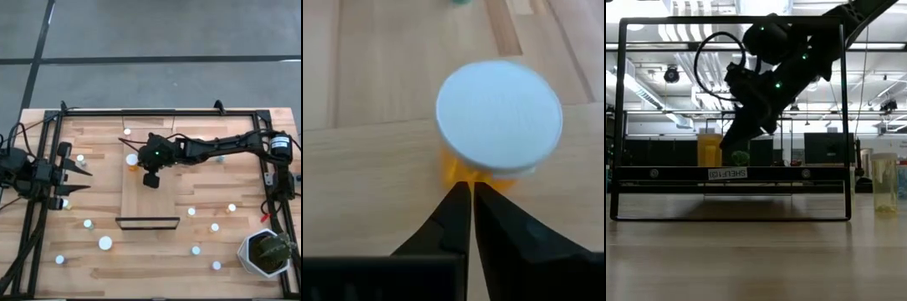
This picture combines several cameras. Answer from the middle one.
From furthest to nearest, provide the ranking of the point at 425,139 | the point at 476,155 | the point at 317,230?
1. the point at 425,139
2. the point at 317,230
3. the point at 476,155

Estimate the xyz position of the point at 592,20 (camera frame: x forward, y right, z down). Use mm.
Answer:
(284, 140, -131)

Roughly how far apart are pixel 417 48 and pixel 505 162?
0.643 feet

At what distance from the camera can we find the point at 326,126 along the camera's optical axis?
21.4 cm

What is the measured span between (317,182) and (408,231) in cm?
5.6

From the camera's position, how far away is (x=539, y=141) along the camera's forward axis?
0.09 metres

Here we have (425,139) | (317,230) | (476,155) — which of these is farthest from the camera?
(425,139)

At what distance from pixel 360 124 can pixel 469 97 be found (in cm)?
14.2

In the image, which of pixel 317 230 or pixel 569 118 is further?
pixel 569 118

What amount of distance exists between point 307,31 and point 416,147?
0.589ft

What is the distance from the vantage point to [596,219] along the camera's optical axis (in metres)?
0.15

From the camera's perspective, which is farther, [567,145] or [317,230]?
[567,145]

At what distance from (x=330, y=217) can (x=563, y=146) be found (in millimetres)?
135

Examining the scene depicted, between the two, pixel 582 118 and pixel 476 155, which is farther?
pixel 582 118

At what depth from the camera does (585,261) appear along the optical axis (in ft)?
0.12

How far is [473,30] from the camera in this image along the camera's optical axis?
26.7 cm

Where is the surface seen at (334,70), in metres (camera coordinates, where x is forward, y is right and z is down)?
(0.236, -0.101, -0.067)

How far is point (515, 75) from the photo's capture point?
0.10 m

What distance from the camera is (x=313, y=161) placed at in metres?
0.15

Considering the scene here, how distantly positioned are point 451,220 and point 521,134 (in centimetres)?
3.8

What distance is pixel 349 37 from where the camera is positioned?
25.3cm

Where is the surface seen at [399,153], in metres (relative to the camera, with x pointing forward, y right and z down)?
(0.160, -0.030, 0.001)

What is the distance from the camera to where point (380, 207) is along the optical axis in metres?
0.15
